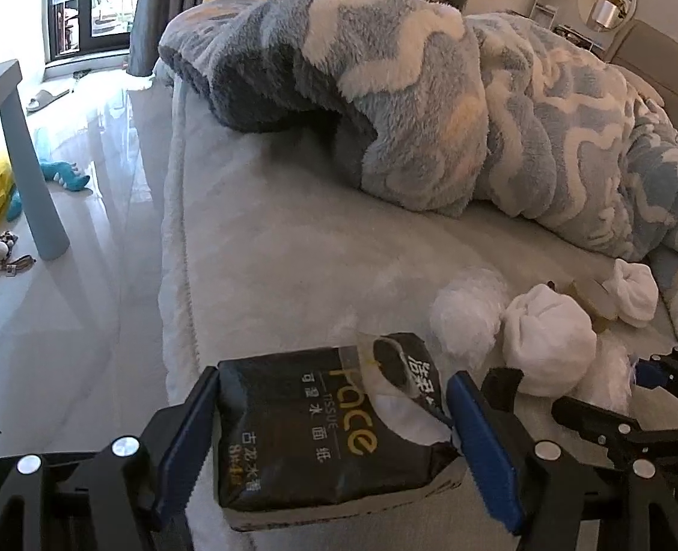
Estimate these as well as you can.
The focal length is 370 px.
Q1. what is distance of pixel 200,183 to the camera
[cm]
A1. 26.9 cm.

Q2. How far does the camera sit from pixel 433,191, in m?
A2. 0.255 m.

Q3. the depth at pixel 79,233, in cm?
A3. 72.9 cm.

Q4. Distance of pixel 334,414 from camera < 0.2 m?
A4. Yes.

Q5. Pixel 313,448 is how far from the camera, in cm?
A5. 9.0 cm.

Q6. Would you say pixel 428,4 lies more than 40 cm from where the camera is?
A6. No.

